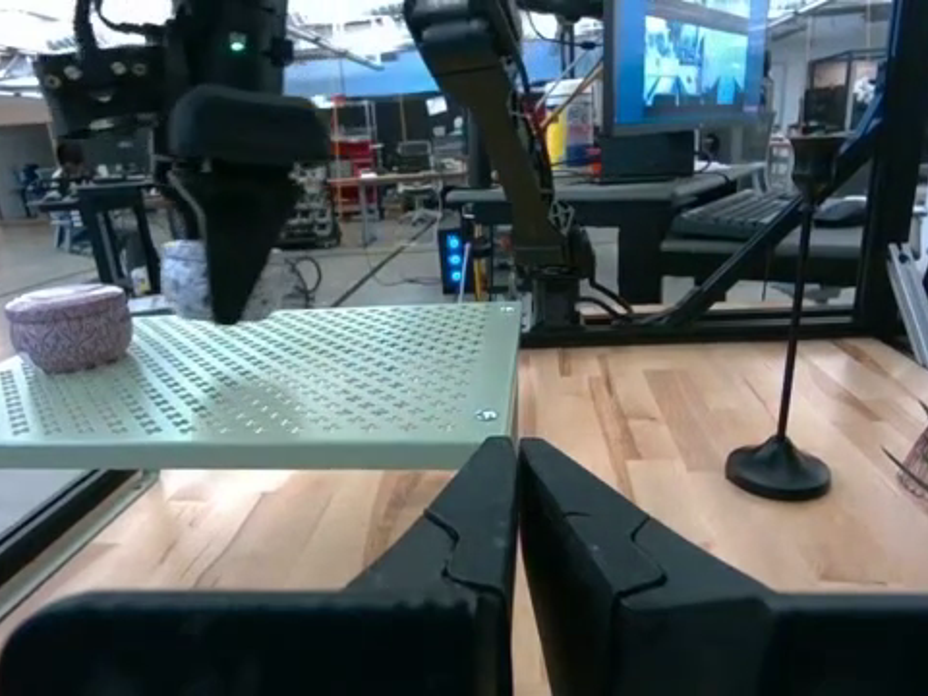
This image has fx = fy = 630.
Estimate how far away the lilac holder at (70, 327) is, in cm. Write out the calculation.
Actual span ~ 5.2 cm
Opposite edges: (63, 287), (76, 369)
Span in the image = sqrt((76 - 63)**2 + (369 - 287)**2) = 83 px
Depth = focal length * actual span / span in the image = 630 * 5.2 / 83 = 39.5 cm
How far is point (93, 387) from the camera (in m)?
0.359
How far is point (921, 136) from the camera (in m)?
0.657
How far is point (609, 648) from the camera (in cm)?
6.2
